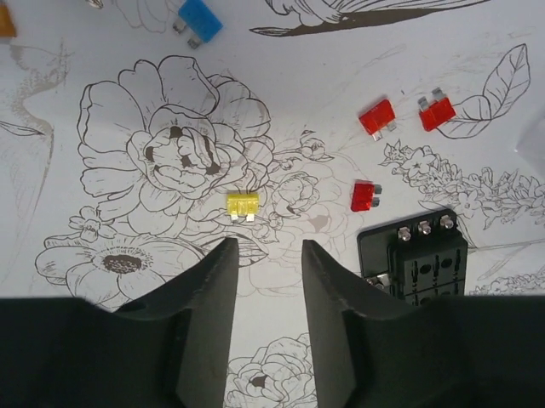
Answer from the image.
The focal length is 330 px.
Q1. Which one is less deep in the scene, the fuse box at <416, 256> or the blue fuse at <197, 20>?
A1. The blue fuse

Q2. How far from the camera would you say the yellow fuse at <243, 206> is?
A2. 204 millimeters

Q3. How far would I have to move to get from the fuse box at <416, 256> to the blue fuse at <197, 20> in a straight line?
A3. 189 millimeters

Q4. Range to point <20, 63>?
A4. 158 millimeters

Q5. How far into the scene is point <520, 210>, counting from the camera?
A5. 241 millimeters

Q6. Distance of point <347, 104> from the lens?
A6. 189 millimeters

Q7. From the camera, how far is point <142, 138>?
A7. 181 millimeters

